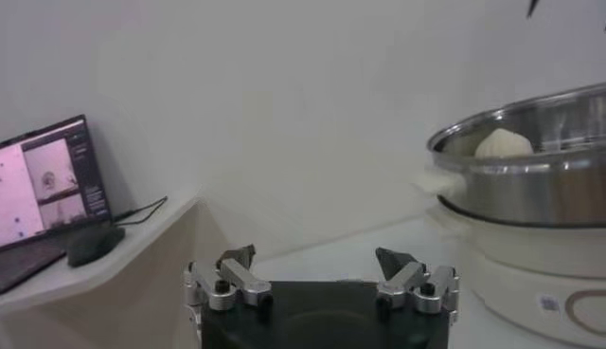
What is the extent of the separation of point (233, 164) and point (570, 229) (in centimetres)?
59.8

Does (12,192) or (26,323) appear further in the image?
(26,323)

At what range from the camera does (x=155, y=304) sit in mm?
814

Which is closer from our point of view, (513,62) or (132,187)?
(513,62)

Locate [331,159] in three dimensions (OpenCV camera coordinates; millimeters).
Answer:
(61, -36, 698)

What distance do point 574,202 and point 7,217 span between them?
3.474 feet

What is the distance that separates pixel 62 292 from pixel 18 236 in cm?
47.3

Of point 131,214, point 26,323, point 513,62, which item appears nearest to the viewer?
point 513,62

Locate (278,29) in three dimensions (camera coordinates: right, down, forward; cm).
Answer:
(-5.3, -30.1, 64.3)

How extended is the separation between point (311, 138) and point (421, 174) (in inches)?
12.90

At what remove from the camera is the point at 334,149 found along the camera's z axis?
2.273 ft

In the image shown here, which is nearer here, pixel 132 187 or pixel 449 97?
pixel 449 97

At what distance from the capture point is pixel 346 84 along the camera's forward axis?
65.9cm

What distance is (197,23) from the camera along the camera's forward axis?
2.132 ft

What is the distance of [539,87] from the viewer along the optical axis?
0.63 metres

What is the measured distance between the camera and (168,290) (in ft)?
2.63

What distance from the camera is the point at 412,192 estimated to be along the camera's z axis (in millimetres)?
705

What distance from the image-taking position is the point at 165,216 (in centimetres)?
61.5

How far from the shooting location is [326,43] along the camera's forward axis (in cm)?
64.3

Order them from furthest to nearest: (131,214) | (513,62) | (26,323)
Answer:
1. (26,323)
2. (131,214)
3. (513,62)

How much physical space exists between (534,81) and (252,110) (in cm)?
58.9

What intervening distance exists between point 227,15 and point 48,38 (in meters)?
0.40

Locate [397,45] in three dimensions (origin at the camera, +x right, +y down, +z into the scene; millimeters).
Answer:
(190, -265, 635)
